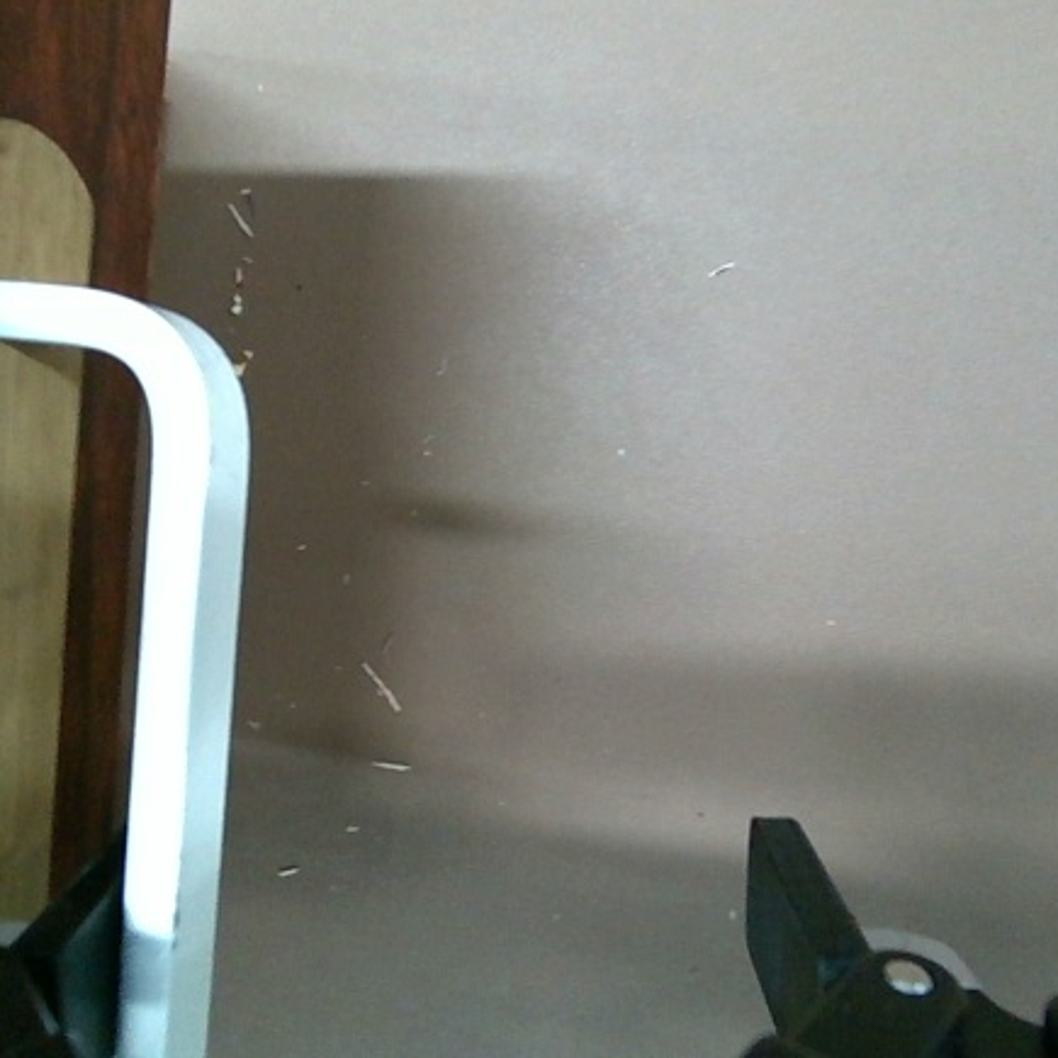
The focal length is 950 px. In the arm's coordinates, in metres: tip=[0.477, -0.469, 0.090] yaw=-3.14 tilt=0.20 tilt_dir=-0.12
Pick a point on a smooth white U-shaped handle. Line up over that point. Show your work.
Smooth white U-shaped handle: at (181, 366)
Going straight down, the gripper lands at: (566, 685)
Error right in the image ≈ -0.021 m
Error up in the image ≈ 0.080 m
Image right, in the arm's axes = (cos(yaw), sin(yaw)) = (cos(-3.14), sin(-3.14)) = (-1.000, -0.002)
Image up, in the arm's axes = (-sin(yaw), cos(yaw)) = (0.002, -1.000)
Move = error right × image right + error up × image up = -0.021 × (-1.000, -0.002) + 0.080 × (0.002, -1.000) = (0.021, -0.080) m
Target = tip + move = (0.477, -0.469) + (0.021, -0.080) = (0.498, -0.549) m
Distance to move = √(0.021² + (-0.080)²) = 0.083 m
Already lined up (within 0.02 m)? 0.083 ≥ 0.02, so no
